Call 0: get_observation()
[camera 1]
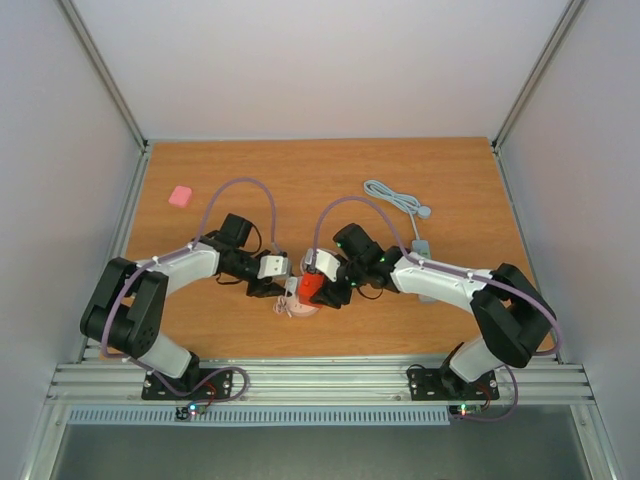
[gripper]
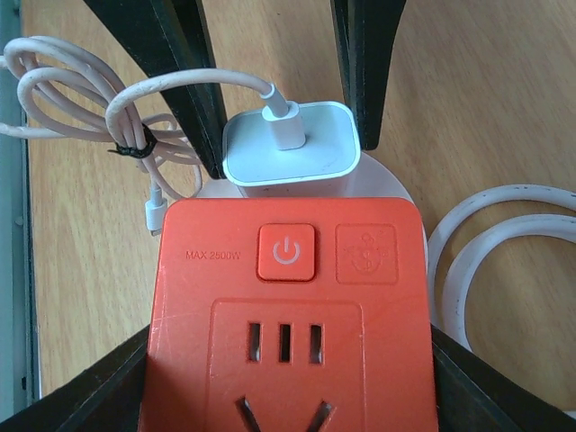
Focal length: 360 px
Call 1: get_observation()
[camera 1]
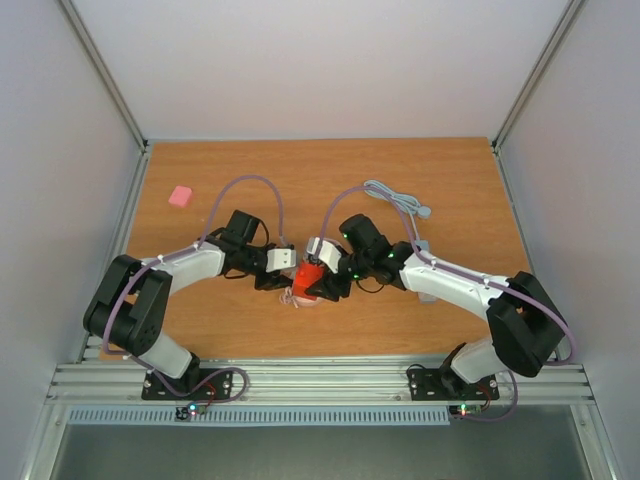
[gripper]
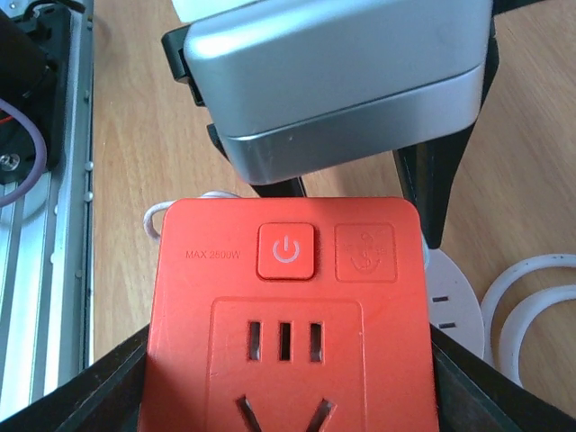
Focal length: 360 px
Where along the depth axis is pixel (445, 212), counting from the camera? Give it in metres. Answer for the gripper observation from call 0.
0.168 metres
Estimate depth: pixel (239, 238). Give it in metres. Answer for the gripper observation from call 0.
0.078 metres
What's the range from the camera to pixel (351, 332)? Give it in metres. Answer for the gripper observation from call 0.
0.070 metres
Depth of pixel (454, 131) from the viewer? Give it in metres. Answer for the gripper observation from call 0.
0.177 metres
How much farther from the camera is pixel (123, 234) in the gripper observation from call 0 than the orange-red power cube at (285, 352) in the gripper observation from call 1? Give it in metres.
0.119 metres
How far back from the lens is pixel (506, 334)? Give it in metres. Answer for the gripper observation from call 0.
0.150 metres
